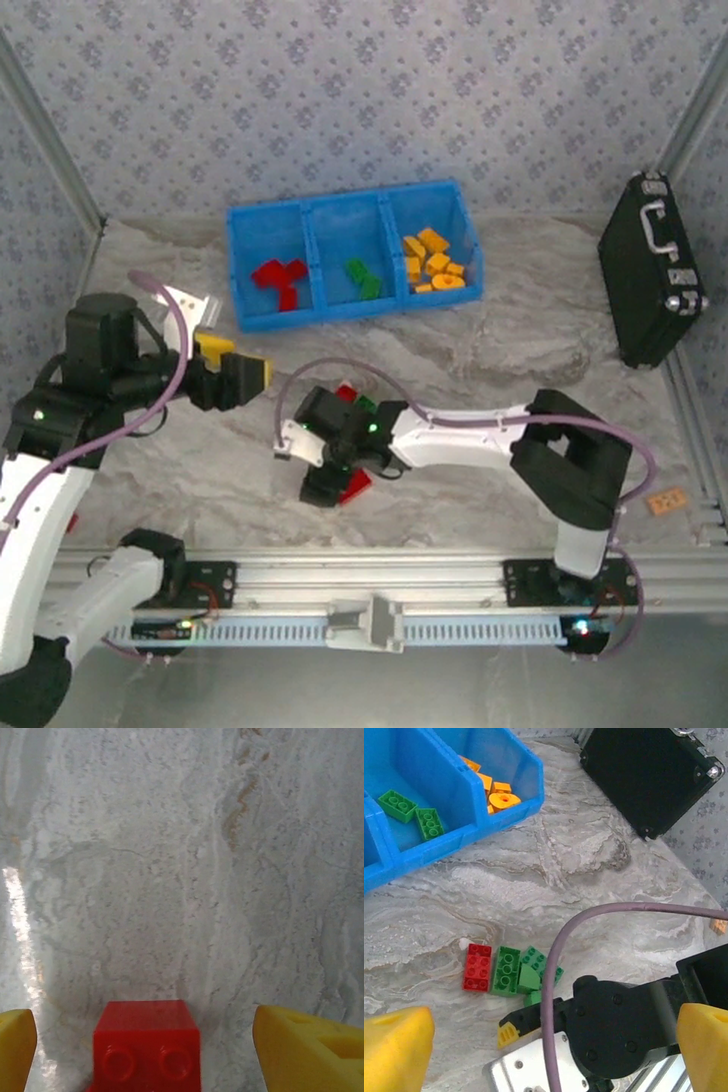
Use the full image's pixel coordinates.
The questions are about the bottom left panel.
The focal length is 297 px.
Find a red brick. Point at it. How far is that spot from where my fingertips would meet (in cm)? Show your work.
Where the fingertips would meet: pixel (144, 1022), depth ≈ 9.3 cm
Red brick: pixel (146, 1046), depth ≈ 8.6 cm
Ahead = object depth - fingertip depth = 8.6 - 9.3 = -0.7 cm
Right of the fingertips ≈ 0.1 cm
Down from the fingertips ≈ 0.4 cm
Total distance = sqrt(ahead^2 + right^2 + down^2) = sqrt((-0.7)^2 + 0.1^2 + 0.4^2) = 0.8 cm
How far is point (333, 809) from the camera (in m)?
0.129
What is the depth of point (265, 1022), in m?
0.086
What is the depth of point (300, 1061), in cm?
6.8
